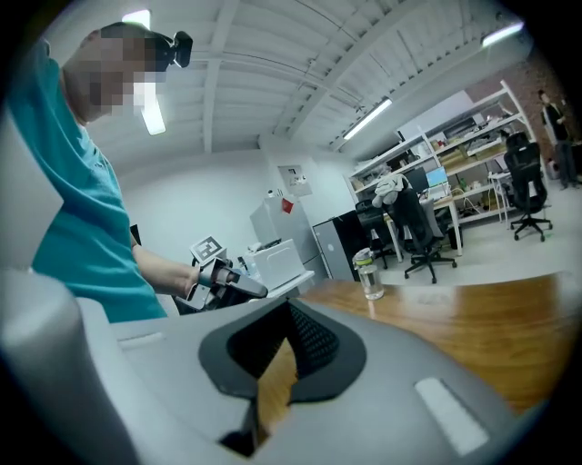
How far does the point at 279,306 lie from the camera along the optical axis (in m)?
0.091

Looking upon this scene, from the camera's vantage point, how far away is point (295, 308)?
0.302 ft

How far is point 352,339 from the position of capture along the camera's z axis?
0.052 metres

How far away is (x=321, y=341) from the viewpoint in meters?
0.064

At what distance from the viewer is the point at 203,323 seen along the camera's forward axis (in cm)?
5.8

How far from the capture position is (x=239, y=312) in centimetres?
7.5

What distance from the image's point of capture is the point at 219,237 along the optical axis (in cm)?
240.8

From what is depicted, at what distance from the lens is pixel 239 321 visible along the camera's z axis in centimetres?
6.5
